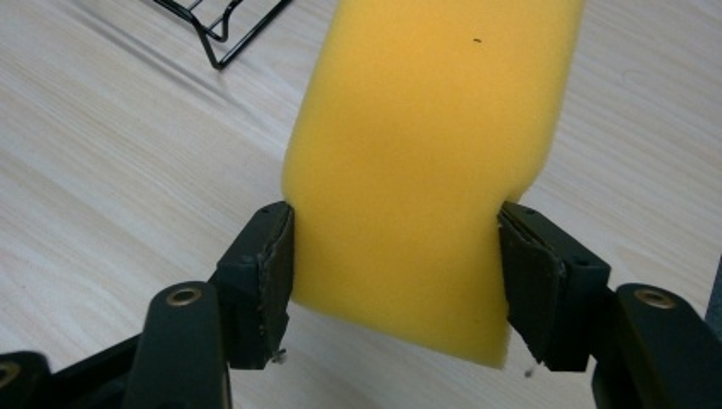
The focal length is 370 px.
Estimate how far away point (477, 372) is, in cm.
19.0
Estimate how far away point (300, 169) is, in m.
0.103
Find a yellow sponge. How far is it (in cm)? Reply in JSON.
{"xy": [423, 138], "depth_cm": 9.6}
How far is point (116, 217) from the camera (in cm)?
20.2
